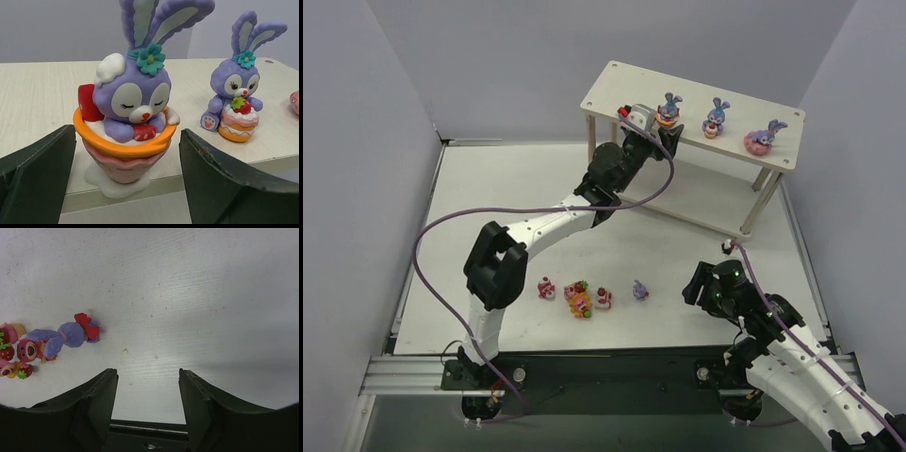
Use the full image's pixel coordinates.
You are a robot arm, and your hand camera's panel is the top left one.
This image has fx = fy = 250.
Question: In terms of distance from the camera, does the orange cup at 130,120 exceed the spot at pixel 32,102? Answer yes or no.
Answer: no

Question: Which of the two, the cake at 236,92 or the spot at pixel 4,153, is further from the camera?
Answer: the cake at 236,92

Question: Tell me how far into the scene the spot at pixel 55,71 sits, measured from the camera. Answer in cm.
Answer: 26 centimeters

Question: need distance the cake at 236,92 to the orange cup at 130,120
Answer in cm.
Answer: 10 centimeters

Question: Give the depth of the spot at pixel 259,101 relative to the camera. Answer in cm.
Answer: 19 centimeters

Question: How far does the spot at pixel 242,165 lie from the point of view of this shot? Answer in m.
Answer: 0.09 meters

